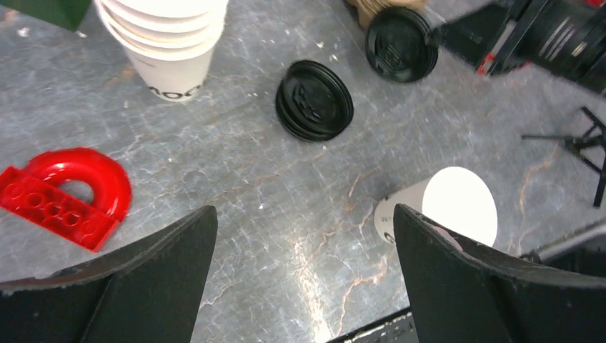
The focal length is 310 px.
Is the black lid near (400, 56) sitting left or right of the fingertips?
right

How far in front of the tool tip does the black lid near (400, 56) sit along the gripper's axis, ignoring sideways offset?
~9.9 in

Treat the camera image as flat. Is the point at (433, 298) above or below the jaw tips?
below

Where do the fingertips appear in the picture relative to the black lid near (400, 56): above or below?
below

